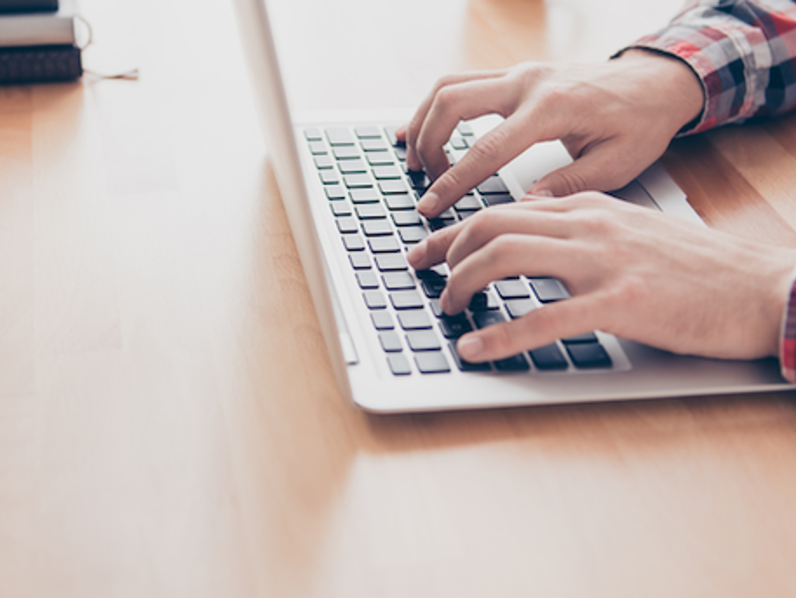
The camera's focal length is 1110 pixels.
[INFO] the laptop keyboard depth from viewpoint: 69 cm
